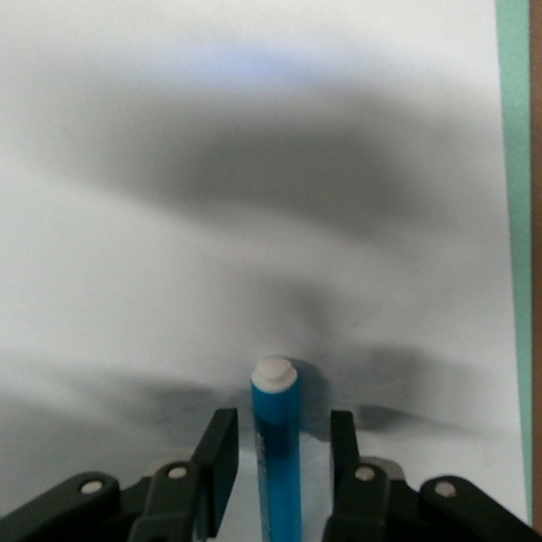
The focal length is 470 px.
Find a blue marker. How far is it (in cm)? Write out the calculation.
Location: (275, 383)
Edges: (258, 457), (298, 456)
Apparent span = √((298 - 258)² + (457 - 456)²) = 40 px
Actual span ≈ 1.4 cm
Distance = focal length × actual span / apparent span = 470 × 1.4 / 40 = 16.4 cm
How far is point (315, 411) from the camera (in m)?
0.168
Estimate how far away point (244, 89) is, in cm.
13.0
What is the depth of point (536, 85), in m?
0.130
